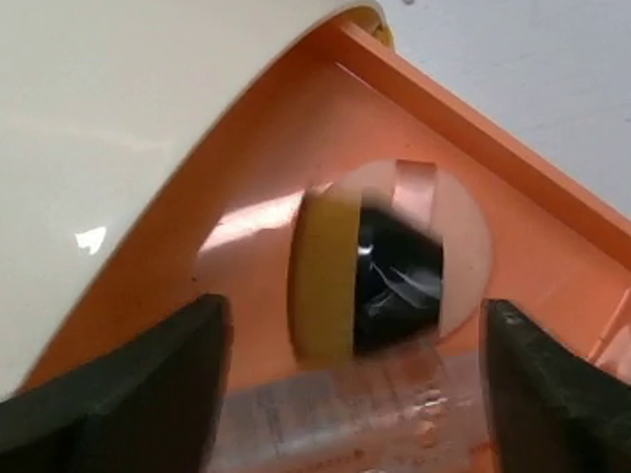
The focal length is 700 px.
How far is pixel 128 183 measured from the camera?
0.149 meters

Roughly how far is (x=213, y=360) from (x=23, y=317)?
0.040 metres

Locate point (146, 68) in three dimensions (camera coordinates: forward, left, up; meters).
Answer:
(0.157, 0.037, 0.037)

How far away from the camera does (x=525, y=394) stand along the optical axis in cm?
9.9

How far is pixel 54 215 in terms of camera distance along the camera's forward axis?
14.8 centimetres

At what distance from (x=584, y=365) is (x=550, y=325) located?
0.414 feet

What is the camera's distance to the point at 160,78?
156 millimetres

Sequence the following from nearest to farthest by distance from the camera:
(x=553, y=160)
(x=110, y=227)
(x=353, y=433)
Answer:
(x=110, y=227) < (x=353, y=433) < (x=553, y=160)

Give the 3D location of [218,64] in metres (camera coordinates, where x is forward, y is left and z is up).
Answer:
(0.158, 0.021, 0.039)

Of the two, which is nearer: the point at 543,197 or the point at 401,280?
the point at 401,280

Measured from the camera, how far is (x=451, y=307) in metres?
0.209

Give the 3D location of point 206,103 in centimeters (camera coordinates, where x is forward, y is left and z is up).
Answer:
(15.4, 2.3, 2.9)

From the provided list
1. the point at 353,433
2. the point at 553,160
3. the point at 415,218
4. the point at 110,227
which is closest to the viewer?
the point at 110,227

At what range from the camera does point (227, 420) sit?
0.186 meters

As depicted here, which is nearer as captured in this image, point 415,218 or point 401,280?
point 401,280

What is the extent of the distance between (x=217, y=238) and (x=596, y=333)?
0.410 feet

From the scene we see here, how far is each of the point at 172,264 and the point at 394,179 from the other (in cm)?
7.3

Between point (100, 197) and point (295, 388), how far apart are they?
75mm

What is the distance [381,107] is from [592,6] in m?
0.256

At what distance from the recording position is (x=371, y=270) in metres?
0.190

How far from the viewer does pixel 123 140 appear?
0.151 metres

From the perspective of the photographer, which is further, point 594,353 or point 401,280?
point 594,353

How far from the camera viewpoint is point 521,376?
0.101 metres
